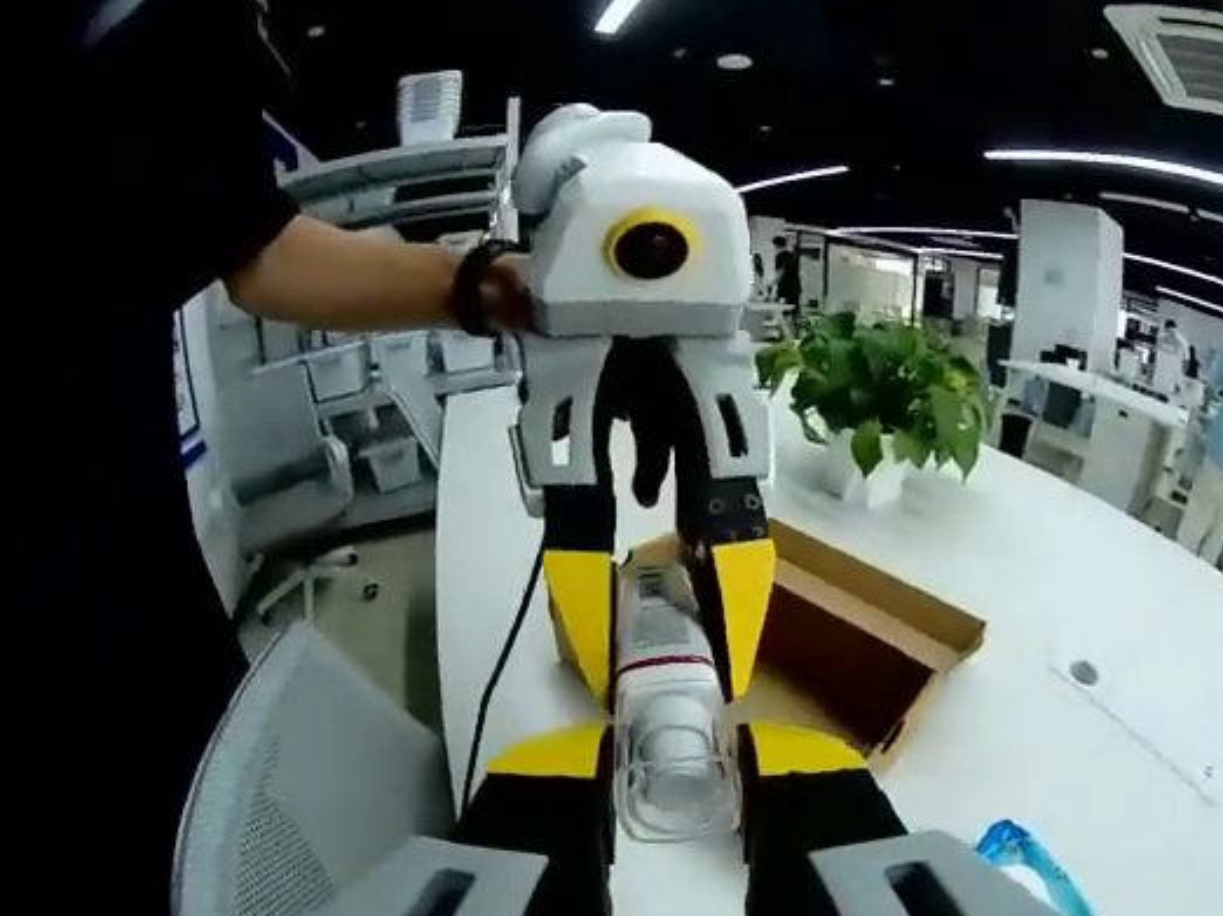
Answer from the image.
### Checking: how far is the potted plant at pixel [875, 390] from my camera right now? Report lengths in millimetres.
Approx. 623 mm

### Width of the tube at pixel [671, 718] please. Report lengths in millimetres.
Approx. 29 mm

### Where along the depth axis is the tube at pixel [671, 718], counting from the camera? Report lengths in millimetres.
Approx. 109 mm

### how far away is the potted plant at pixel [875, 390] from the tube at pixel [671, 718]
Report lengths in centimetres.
Approx. 61.9 cm

